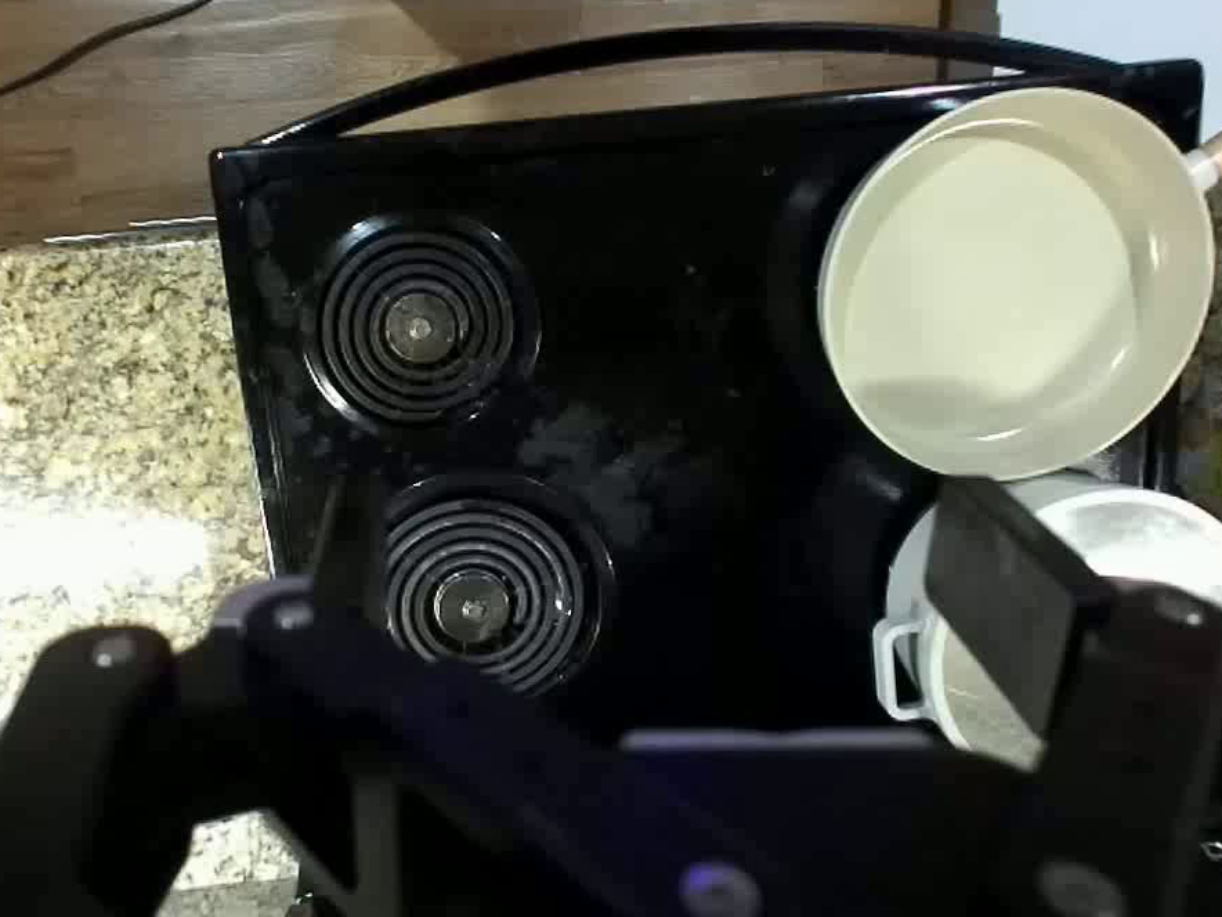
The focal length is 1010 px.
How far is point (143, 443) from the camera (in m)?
0.834
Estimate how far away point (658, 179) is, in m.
0.770
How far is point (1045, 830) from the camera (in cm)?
7.5
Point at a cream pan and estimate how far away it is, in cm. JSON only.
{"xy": [1007, 280], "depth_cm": 78.7}
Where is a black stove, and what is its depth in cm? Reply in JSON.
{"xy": [691, 335], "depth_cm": 80.3}
